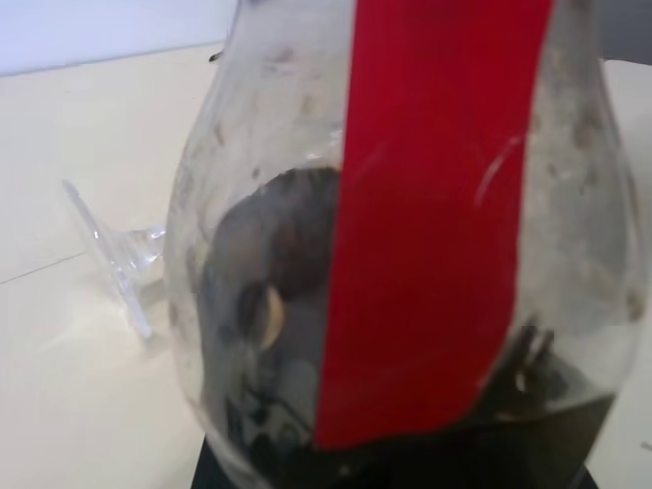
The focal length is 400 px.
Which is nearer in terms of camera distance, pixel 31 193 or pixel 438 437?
pixel 438 437

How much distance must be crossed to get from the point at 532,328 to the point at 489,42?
88 millimetres

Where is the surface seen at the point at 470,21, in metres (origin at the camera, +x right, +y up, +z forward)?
(0.041, 0.064, 0.113)

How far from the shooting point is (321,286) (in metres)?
0.084

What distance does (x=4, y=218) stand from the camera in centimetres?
23.4

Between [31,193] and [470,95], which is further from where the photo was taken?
[31,193]

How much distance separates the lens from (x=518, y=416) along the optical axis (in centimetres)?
8.2

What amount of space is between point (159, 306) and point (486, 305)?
0.151 meters

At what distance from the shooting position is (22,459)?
0.439 feet

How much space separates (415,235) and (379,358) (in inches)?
1.07

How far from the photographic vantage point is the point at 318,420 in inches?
3.07

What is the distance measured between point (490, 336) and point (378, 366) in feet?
0.098

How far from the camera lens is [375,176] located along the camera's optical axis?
9.2 cm

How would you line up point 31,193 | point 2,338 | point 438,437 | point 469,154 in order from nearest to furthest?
point 438,437, point 469,154, point 2,338, point 31,193

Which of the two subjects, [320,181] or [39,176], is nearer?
[320,181]

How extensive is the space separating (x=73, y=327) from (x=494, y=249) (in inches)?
6.92

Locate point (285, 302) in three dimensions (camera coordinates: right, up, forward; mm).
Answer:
(-11, -15, 108)

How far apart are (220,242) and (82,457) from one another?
0.306 ft

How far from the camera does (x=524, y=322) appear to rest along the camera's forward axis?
0.341 ft

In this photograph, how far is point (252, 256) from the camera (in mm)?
126

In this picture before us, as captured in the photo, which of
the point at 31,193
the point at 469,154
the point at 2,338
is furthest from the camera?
the point at 31,193

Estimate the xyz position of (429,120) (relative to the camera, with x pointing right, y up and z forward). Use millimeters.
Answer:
(26, 32, 101)

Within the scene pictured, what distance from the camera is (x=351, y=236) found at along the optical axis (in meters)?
0.085
